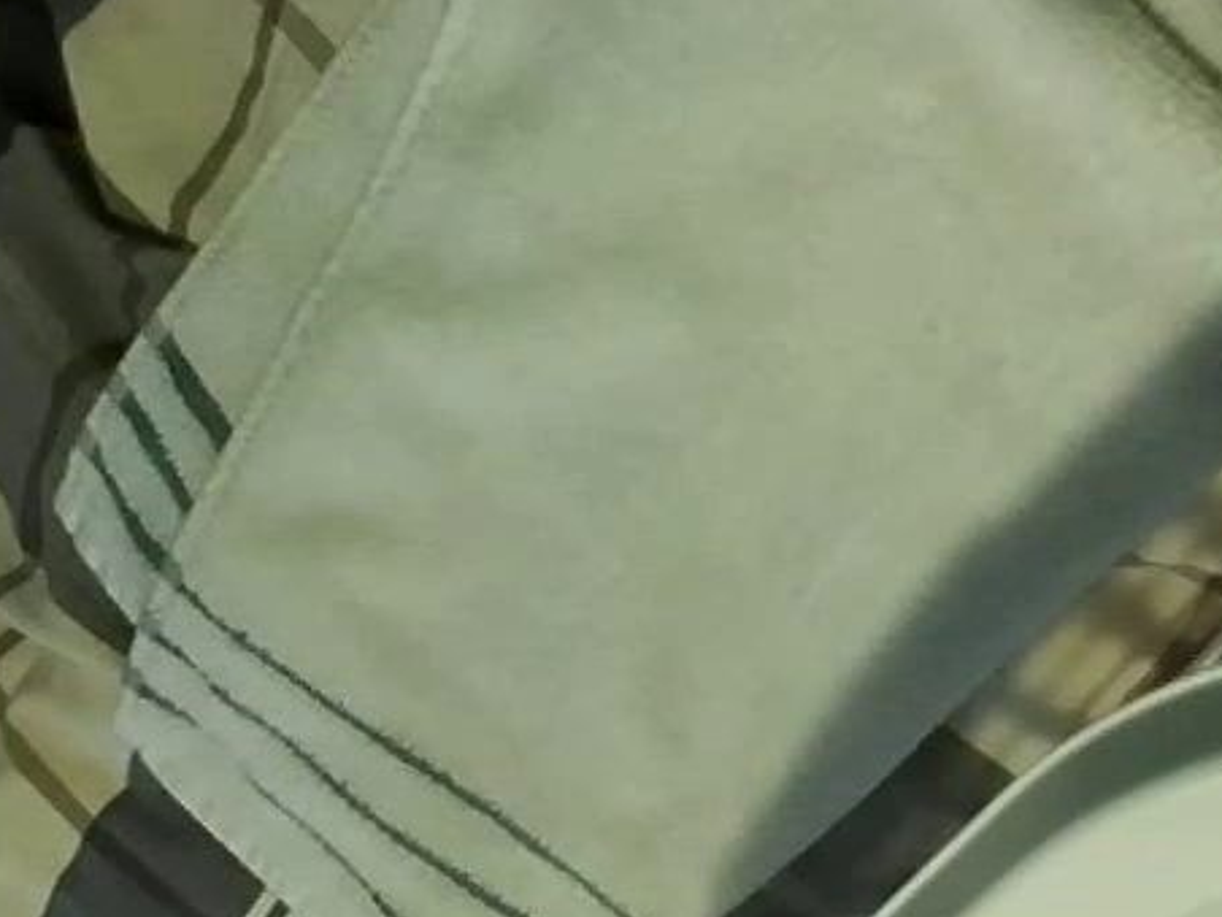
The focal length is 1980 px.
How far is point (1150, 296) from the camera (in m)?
0.44
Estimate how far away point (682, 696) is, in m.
0.54
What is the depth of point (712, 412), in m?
0.50
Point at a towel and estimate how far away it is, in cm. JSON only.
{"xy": [807, 236], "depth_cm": 47.1}
